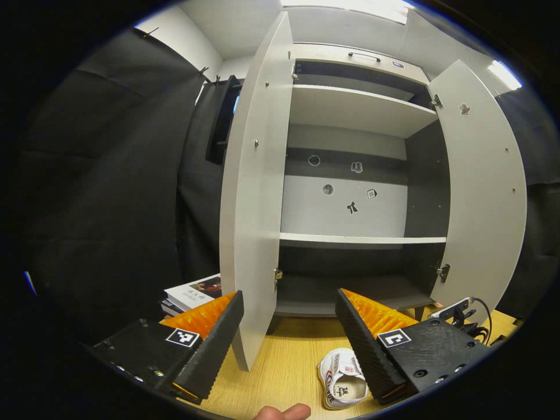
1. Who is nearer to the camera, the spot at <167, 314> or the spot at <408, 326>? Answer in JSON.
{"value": "spot at <408, 326>"}
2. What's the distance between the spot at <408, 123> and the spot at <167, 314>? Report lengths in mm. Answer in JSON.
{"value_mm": 1022}
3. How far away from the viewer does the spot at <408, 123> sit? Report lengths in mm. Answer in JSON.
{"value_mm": 464}
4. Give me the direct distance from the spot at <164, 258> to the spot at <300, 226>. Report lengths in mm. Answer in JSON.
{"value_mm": 597}
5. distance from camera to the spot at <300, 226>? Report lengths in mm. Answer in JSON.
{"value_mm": 671}
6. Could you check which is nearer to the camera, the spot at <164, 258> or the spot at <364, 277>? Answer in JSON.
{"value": "spot at <364, 277>"}
